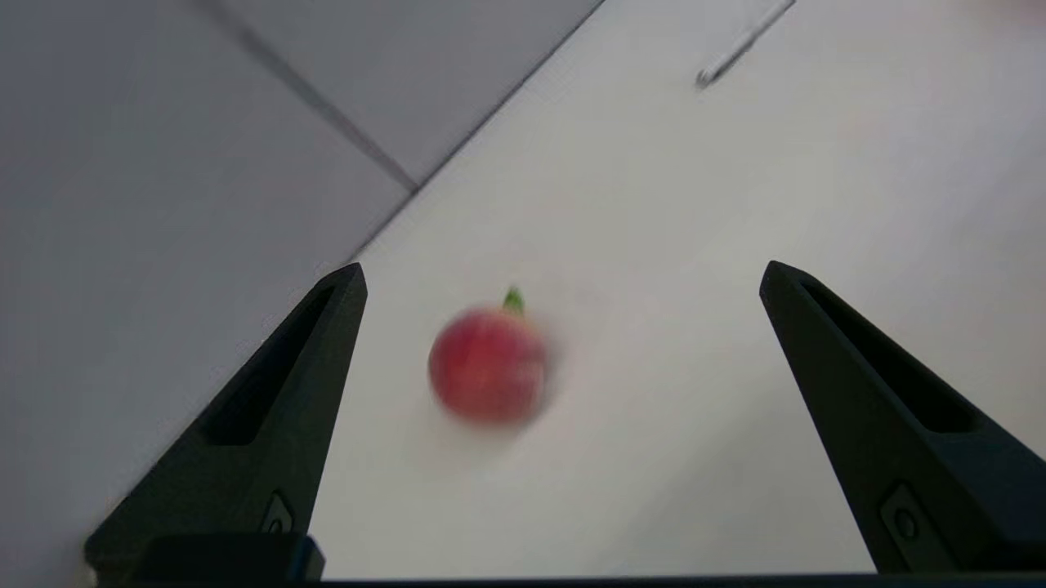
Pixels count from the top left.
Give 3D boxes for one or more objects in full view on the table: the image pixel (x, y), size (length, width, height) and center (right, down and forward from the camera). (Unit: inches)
1. red toy fruit: [486, 365], [3.2, 2.3, 2.9], [-0.4, 1.5, 12.7] in

